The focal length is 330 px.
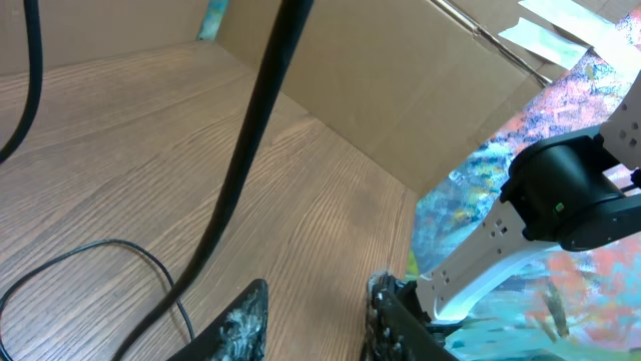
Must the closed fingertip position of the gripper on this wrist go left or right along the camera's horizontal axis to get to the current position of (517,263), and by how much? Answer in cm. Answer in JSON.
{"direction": "right", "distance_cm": 19.4}

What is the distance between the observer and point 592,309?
101.9 centimetres

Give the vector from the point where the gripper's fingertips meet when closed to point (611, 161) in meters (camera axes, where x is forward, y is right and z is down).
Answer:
(0.176, 0.245, -0.050)

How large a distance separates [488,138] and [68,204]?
90.6cm

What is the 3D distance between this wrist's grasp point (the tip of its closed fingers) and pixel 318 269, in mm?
527

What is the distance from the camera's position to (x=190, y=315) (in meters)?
0.43

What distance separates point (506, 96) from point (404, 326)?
88.8 centimetres

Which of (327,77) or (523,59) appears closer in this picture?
(523,59)

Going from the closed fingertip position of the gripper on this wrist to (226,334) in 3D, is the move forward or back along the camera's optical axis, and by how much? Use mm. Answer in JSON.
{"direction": "back", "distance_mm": 33}

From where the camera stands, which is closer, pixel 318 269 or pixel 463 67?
pixel 318 269

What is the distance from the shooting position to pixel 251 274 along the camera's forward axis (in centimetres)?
52.5

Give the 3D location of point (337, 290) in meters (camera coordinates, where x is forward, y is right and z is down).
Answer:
(0.596, 0.028, 0.200)

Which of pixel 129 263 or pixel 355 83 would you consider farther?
pixel 355 83

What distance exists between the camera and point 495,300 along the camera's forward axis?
111.8 centimetres

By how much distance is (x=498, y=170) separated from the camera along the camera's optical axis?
90.7 centimetres

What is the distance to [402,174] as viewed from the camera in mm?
991

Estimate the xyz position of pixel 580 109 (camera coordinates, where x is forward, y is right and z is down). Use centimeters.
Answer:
(77.5, 62.3, -17.1)

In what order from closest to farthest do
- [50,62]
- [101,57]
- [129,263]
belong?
[129,263] → [50,62] → [101,57]

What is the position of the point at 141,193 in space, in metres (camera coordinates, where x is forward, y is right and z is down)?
(0.519, -0.288, 0.019)

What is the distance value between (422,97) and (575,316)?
2.900ft

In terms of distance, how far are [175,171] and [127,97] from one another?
20.3 cm

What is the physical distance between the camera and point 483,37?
2.483 feet

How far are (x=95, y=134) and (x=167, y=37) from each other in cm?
39.9

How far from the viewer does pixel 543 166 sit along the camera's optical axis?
29.1 centimetres

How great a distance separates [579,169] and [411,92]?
2.069 ft

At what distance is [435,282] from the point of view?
1.294 ft

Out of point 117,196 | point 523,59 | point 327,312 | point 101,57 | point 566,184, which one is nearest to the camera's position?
point 566,184
